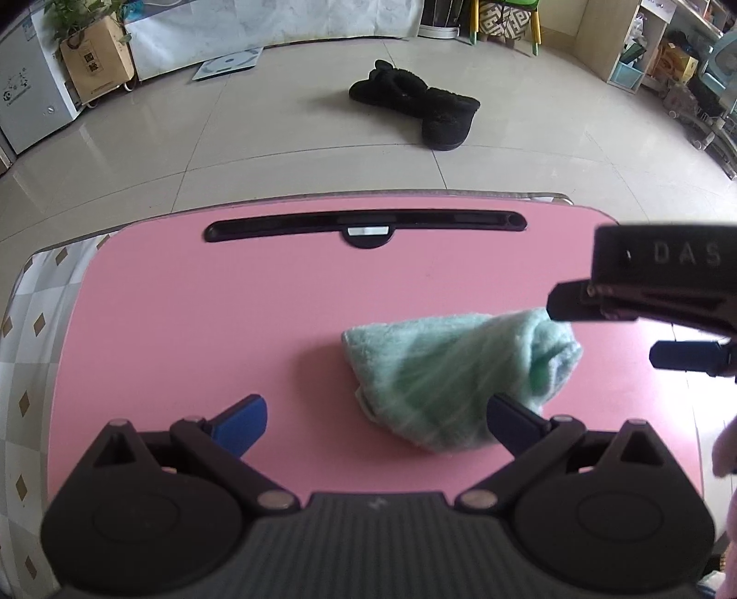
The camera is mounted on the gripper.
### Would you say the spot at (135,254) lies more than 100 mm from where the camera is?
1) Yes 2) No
1

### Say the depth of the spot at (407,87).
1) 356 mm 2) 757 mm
2

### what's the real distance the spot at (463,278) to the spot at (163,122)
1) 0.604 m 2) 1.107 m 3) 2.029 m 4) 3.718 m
2

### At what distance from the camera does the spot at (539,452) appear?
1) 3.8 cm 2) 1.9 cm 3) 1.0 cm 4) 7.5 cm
4

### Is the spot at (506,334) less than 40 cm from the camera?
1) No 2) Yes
2

